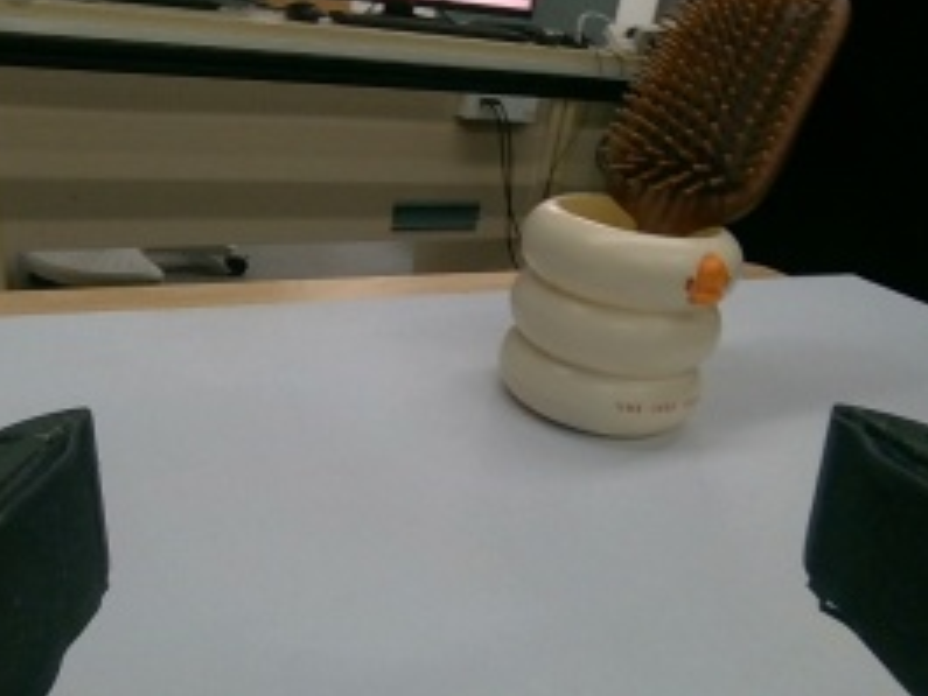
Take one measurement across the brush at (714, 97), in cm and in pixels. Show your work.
Actual size ≈ 8.0 cm
Endpoints: (645, 63), (792, 136)
Size in pixels = √((792 - 645)² + (136 - 63)²) = 164 px
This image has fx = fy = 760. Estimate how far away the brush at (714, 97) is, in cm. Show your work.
Depth = focal length · actual size / size in pixels = 760 · 8.0 / 164 = 37.1 cm
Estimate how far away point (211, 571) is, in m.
0.26
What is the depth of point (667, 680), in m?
0.24
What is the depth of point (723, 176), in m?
0.34
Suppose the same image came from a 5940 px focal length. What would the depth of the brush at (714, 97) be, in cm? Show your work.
Depth = focal length · actual size / size in pixels = 5940 · 8.0 / 164 = 289.8 cm
